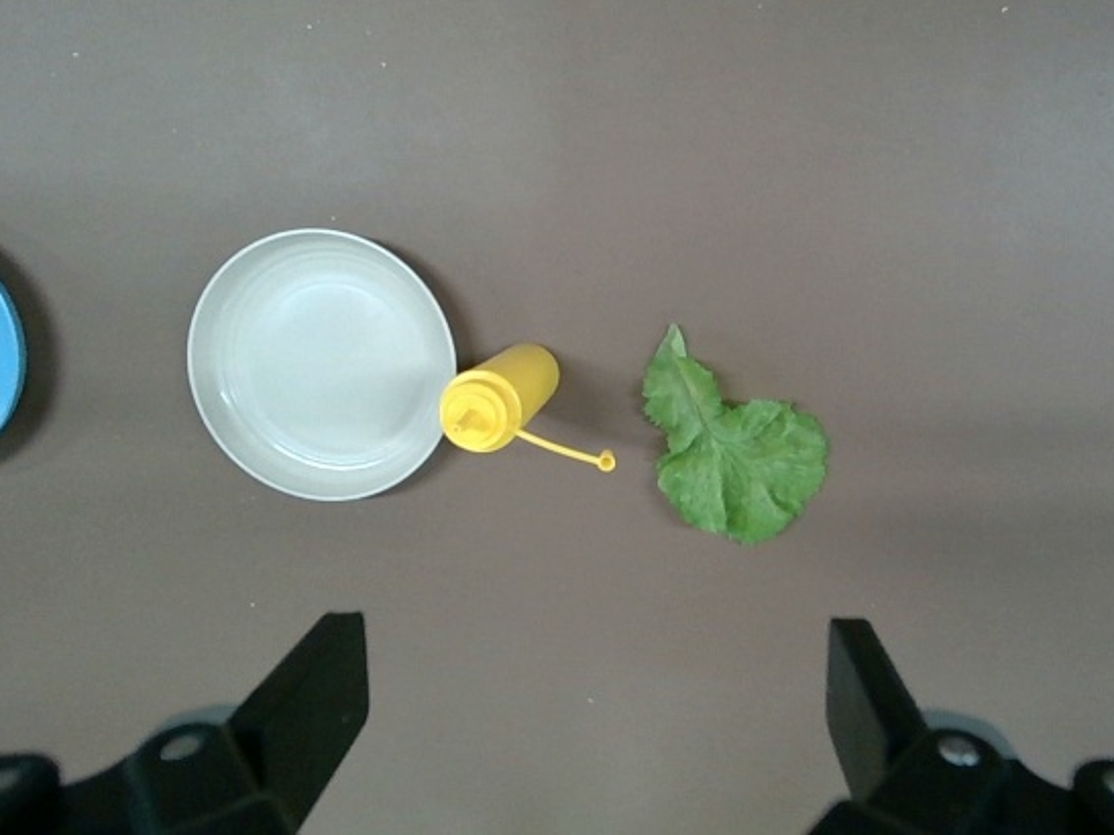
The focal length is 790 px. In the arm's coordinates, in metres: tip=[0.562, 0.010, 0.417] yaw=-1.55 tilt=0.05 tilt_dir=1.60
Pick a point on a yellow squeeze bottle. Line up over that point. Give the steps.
Yellow squeeze bottle: at (491, 402)
Going straight down, the gripper lands at: (663, 365)
Error right in the image ≈ -0.091 m
Error up in the image ≈ 0.000 m
Image right, in the arm's axes = (cos(yaw), sin(yaw)) = (cos(-1.55), sin(-1.55)) = (0.021, -1.000)
Image up, in the arm's axes = (-sin(yaw), cos(yaw)) = (1.000, 0.021)
Move = error right * image right + error up * image up = -0.091 * (0.021, -1.000) + 0.000 * (1.000, 0.021) = (-0.002, 0.091) m
New position = tip + move = (0.562, 0.010) + (-0.002, 0.091) = (0.560, 0.101) m
Distance to move = sqrt((-0.002)^2 + 0.091^2) = 0.091 m
Lined up before moving (within 0.02 m)? 0.091 >= 0.02, so no
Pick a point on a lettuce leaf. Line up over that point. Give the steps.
Lettuce leaf: at (744, 467)
Going straight down, the gripper lands at: (663, 365)
Error right in the image ≈ 0.057 m
Error up in the image ≈ -0.075 m
Image right, in the arm's axes = (cos(yaw), sin(yaw)) = (cos(-1.55), sin(-1.55)) = (0.021, -1.000)
Image up, in the arm's axes = (-sin(yaw), cos(yaw)) = (1.000, 0.021)
Move = error right * image right + error up * image up = 0.057 * (0.021, -1.000) + (-0.075) * (1.000, 0.021) = (-0.074, -0.059) m
New position = tip + move = (0.562, 0.010) + (-0.074, -0.059) = (0.488, -0.049) m
Distance to move = sqrt((-0.074)^2 + (-0.059)^2) = 0.095 m
Lined up before moving (within 0.02 m)? 0.095 >= 0.02, so no
